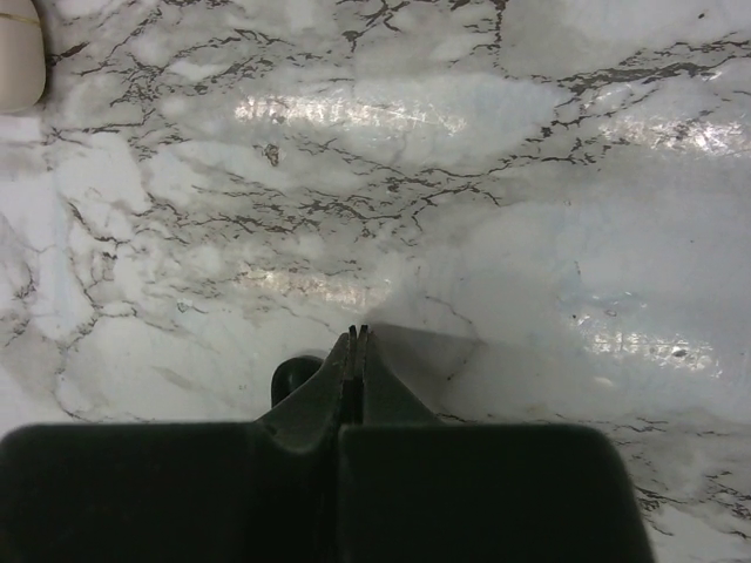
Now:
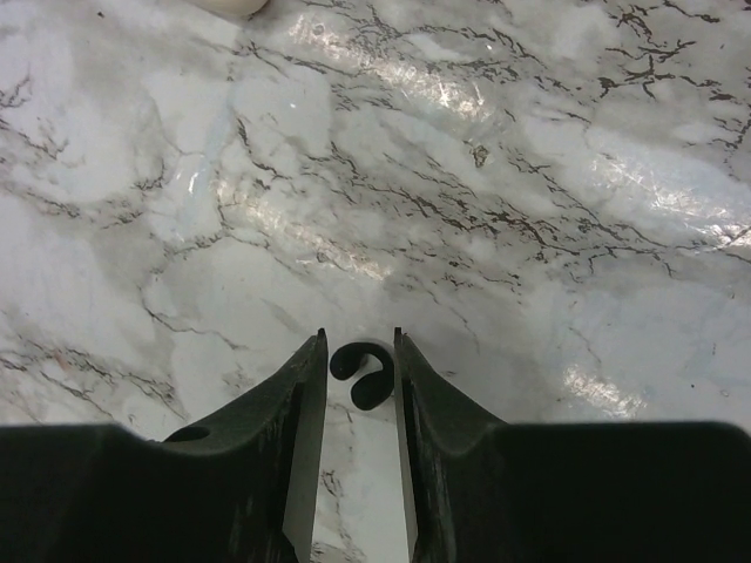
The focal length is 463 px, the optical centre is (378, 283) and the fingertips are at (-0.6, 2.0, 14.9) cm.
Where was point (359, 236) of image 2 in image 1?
[204, 274]
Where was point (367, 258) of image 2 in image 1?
[219, 293]
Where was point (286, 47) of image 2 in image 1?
[80, 121]
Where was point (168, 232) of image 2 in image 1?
[55, 330]
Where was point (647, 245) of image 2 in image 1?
[460, 181]
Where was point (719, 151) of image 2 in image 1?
[485, 57]
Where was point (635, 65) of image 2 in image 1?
[368, 7]
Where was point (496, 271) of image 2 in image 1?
[334, 263]
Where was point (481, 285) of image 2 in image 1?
[326, 282]
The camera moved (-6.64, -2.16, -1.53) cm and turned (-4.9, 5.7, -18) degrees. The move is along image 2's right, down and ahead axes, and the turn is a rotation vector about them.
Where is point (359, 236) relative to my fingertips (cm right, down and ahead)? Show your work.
Same point in image 1: (204, 274)
Lens distortion: small
Corrected for the turn = (204, 274) rotated by (4.9, -5.7, 18) degrees = (166, 170)
Disparity in x = 166 − 359 = -193 px
Pixels from centre = 166 − 378 = -212 px
Depth = (focal length × move right − pixels from centre × move ahead) / disparity = (463 × (-6.64) − (-212) × (-1.53)) / (-193) = (-3074.32 − 324.36) / (-193) = -3398.68 / (-193) = 17.6 cm
Right of the camera = (x − centre x) × depth / focal length = (359 − 378) × 17.6 / 463 = -0.7 cm
Down from the camera = (y − centre y) × depth / focal length = (236 − 283) × 17.6 / 463 = -1.8 cm
Offset = (right, down, depth) − fingertips = (-0.7, -1.8, 17.6) − (-0.6, 2.0, 14.9) = (-0.1, -3.8, 2.7) cm
Is that point where the fingertips would close? no
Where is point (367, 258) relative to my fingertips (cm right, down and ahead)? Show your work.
Same point in image 1: (219, 293)
Lens distortion: small
Corrected for the turn = (219, 293) rotated by (4.9, -5.7, 18) degrees = (176, 194)
Disparity in x = 176 − 367 = -191 px
Pixels from centre = 176 − 378 = -202 px
Depth = (focal length × move right − pixels from centre × move ahead) / disparity = (463 × (-6.64) − (-202) × (-1.53)) / (-191) = (-3074.32 − 309.06) / (-191) = -3383.38 / (-191) = 17.7 cm
Right of the camera = (x − centre x) × depth / focal length = (367 − 378) × 17.7 / 463 = -0.4 cm
Down from the camera = (y − centre y) × depth / focal length = (258 − 283) × 17.7 / 463 = -1.0 cm
Offset = (right, down, depth) − fingertips = (-0.4, -1.0, 17.7) − (-0.6, 2.0, 14.9) = (0.2, -3.0, 2.8) cm
Is that point where the fingertips would close? no
